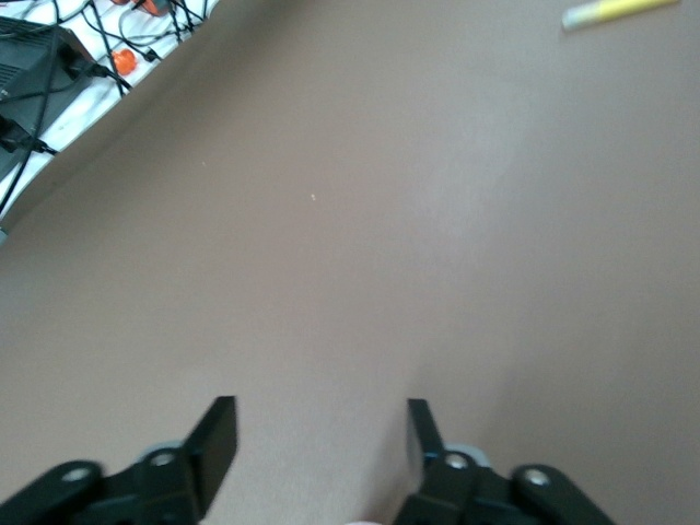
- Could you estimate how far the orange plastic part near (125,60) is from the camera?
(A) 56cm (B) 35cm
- (A) 56cm
